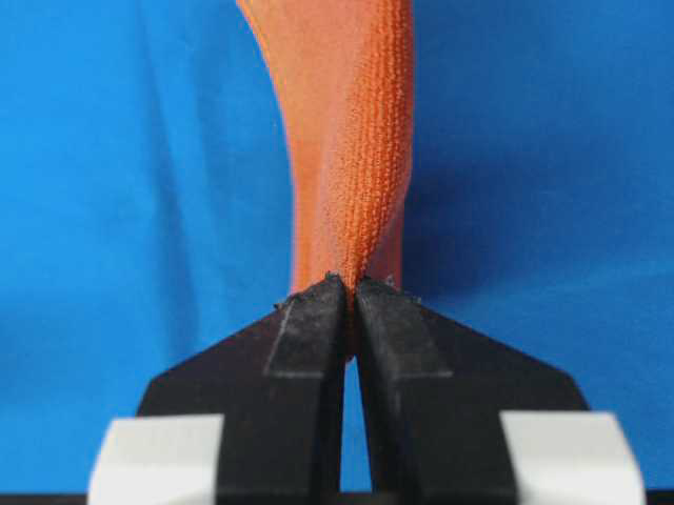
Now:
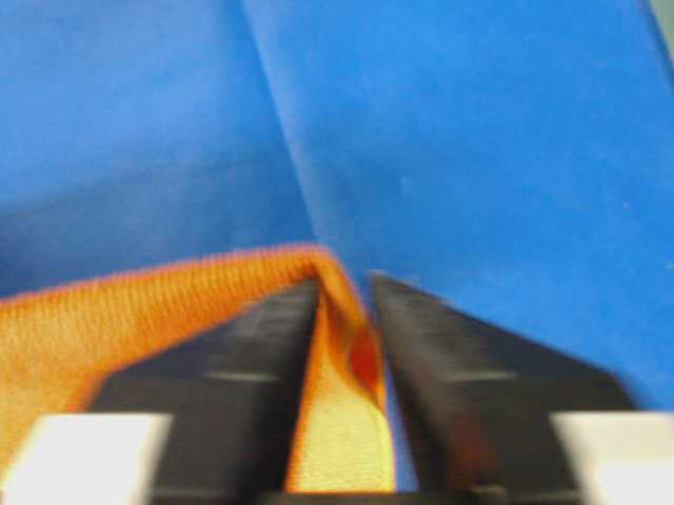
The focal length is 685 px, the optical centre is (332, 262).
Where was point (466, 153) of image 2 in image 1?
out of view
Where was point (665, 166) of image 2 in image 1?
out of view
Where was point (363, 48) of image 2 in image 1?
out of view
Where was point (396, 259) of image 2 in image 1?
out of view
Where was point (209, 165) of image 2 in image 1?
[625, 17]
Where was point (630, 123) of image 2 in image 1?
out of view
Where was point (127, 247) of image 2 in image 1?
[567, 75]
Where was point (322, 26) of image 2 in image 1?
out of view
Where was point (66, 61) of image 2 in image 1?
out of view
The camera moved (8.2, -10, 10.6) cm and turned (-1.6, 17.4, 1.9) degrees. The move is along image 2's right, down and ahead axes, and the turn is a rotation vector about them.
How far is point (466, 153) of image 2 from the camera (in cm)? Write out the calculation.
Match in image 1: out of view, so can't triangulate
Depth ≈ 27.8 cm
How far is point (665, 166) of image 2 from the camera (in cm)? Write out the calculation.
Match in image 1: out of view, so can't triangulate
Depth ≈ 28.8 cm
